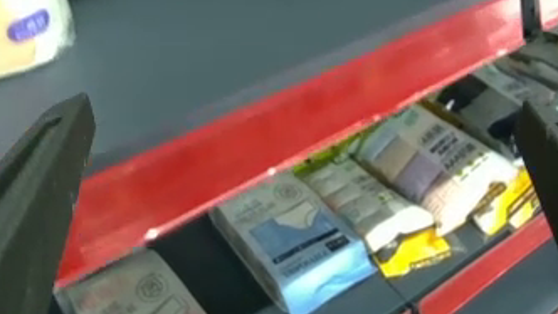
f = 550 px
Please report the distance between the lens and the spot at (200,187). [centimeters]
27.7cm
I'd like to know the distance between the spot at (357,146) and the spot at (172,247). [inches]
11.8in
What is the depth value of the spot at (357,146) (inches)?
31.9in
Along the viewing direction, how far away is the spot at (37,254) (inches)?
3.8in
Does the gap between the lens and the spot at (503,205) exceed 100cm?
no
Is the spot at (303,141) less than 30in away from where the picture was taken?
yes
